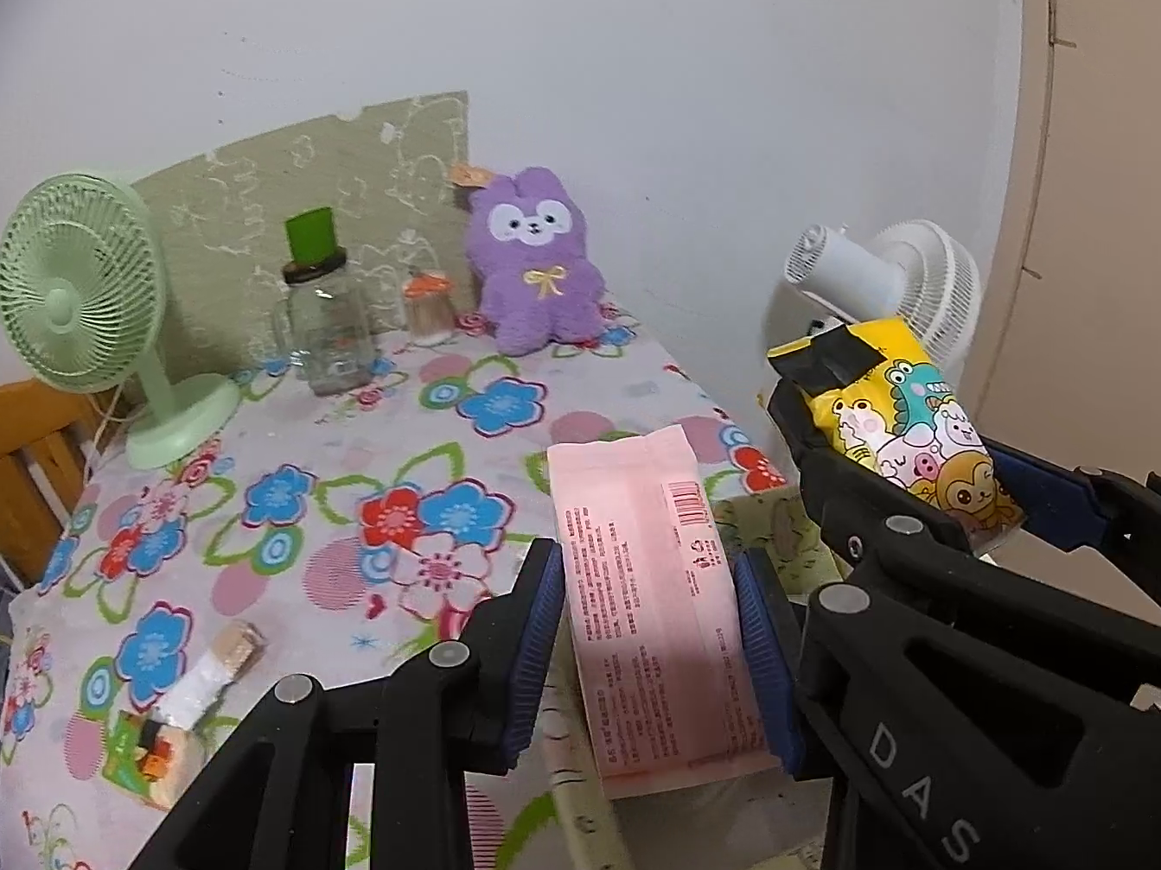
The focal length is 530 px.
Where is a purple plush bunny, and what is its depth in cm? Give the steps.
Pixel: (537, 265)
Edge pixels: (475, 274), (586, 249)
Size in the image = sqrt((586 - 475)**2 + (274 - 249)**2) = 114 px
Physical size ~ 12.3 cm
Depth = focal length * physical size / size in the image = 530 * 12.3 / 114 = 57.2 cm
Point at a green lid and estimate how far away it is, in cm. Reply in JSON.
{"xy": [313, 238], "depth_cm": 41.2}
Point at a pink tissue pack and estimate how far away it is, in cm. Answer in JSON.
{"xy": [649, 593], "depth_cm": 11.3}
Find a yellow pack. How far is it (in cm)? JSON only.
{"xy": [900, 421], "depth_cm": 12.4}
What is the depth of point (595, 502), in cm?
12.8
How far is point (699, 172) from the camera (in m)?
0.67
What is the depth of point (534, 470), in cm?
39.7
